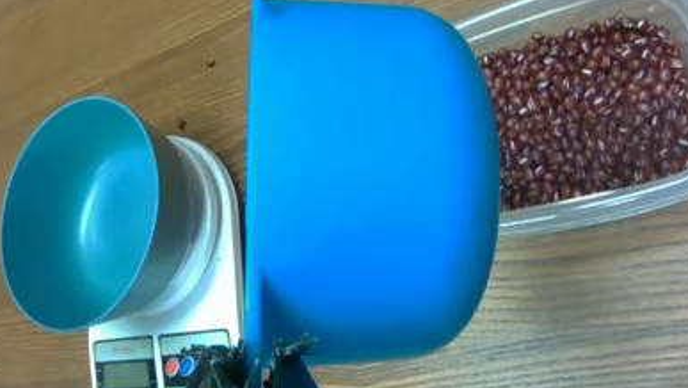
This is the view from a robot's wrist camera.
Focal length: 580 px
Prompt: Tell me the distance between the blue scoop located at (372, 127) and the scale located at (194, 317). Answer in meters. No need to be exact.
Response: 0.36 meters

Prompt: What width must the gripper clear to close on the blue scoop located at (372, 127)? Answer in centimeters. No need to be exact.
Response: 4 centimeters

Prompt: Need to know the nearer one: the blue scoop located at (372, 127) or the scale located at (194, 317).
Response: the blue scoop

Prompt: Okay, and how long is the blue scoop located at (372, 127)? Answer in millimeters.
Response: 65 millimeters

